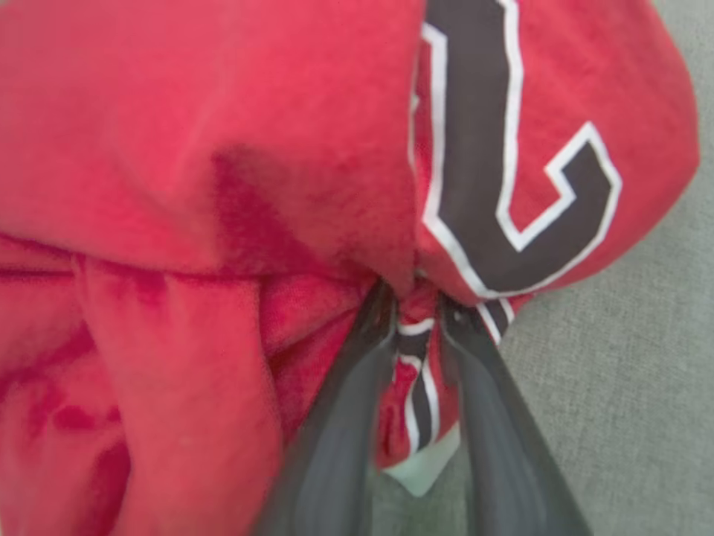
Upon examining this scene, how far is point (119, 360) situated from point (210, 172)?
4.6 centimetres

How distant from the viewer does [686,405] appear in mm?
112

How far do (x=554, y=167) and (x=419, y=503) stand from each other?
3.60 inches

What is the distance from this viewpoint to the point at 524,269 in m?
0.077

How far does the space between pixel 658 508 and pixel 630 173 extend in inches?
4.20

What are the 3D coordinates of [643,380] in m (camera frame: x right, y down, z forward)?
(0.098, 0.039, 0.113)

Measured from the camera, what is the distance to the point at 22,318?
8.6 cm

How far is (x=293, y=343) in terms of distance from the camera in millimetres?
91

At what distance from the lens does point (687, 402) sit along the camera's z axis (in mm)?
112

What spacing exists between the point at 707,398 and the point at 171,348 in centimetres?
17.0

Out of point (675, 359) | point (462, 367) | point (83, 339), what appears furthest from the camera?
point (675, 359)

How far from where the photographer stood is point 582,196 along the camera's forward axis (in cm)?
7.7

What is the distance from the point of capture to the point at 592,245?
0.080 metres

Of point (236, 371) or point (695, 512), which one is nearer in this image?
point (236, 371)

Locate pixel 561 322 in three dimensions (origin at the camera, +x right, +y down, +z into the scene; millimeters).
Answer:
(69, 19, 116)

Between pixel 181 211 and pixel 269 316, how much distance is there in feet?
0.094

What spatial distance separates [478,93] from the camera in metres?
0.073

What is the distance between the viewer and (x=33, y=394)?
0.090 metres

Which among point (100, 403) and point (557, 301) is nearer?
point (100, 403)

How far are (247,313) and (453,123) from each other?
0.193 ft

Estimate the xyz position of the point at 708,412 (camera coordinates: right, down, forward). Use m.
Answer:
(0.125, 0.052, 0.112)

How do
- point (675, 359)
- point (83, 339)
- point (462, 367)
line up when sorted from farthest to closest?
point (675, 359) → point (83, 339) → point (462, 367)

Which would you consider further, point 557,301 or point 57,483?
point 557,301
